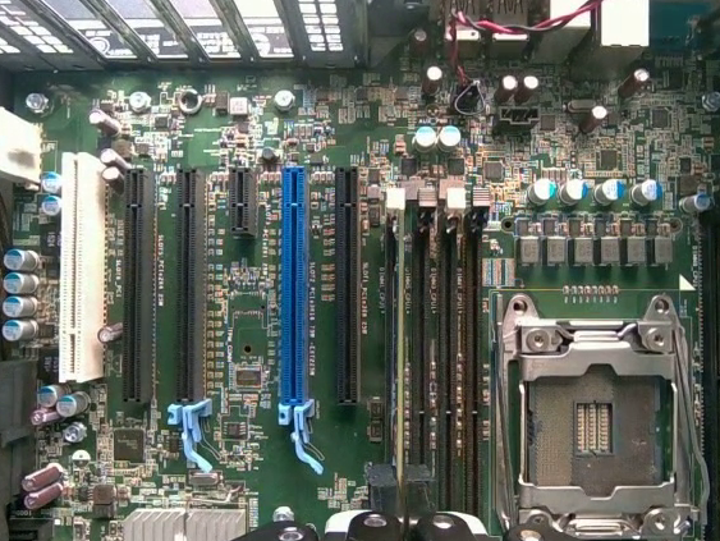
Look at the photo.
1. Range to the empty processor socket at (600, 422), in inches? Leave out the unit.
7.5
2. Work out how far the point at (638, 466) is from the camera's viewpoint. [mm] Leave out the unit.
188
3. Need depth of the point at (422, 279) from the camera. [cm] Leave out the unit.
19.7
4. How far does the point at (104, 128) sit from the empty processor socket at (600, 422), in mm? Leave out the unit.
225
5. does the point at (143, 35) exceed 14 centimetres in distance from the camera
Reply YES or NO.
YES
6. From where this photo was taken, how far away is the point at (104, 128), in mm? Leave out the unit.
200
